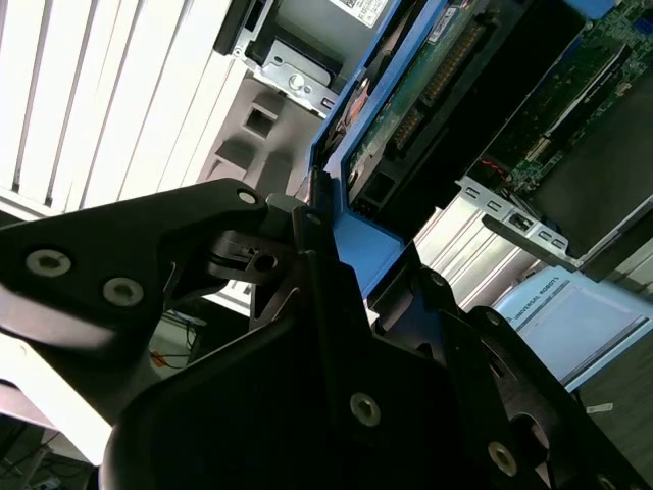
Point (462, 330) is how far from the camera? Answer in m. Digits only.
0.100
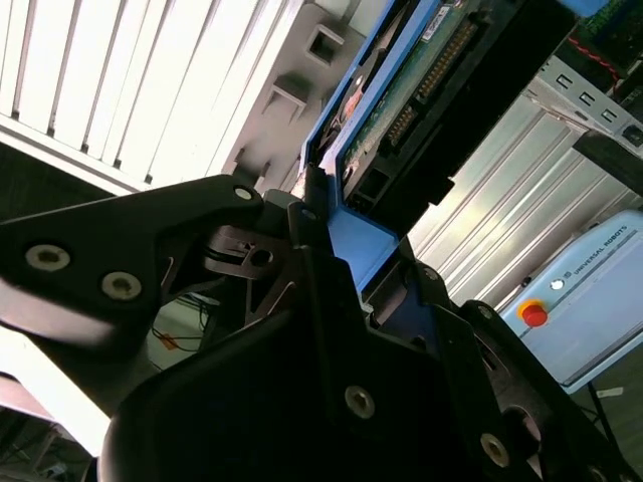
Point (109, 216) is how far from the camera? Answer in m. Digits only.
0.081
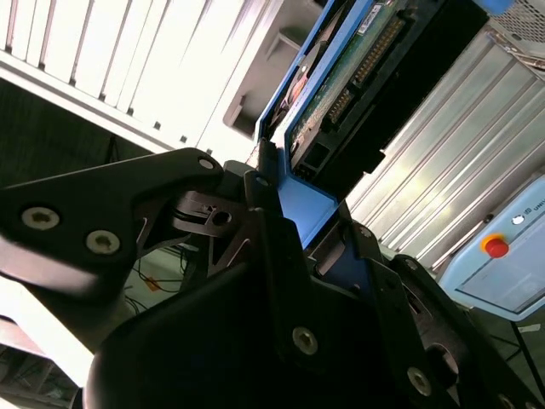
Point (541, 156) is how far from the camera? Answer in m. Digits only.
0.479
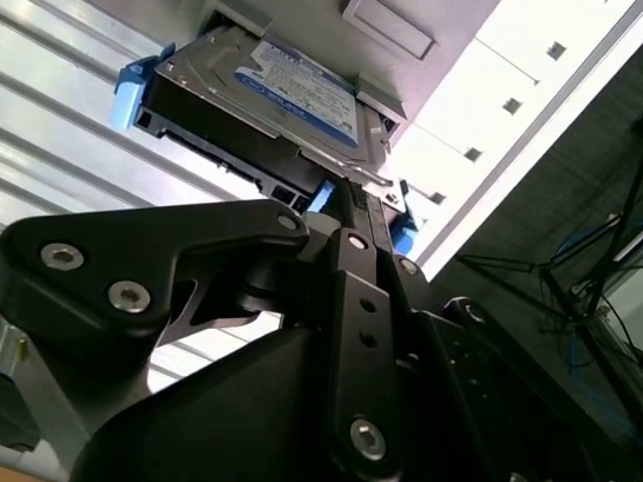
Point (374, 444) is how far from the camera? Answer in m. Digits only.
0.064
